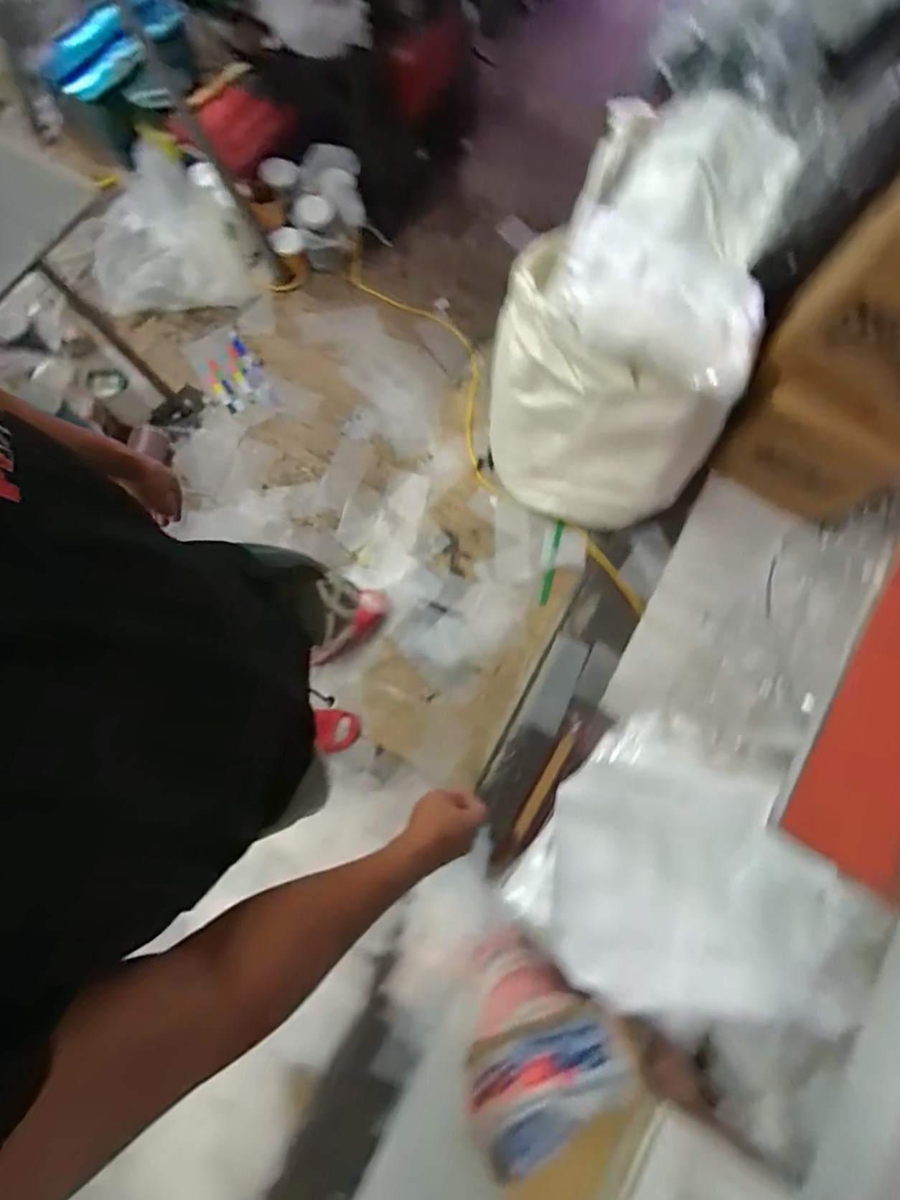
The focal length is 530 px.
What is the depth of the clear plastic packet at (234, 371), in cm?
161.8
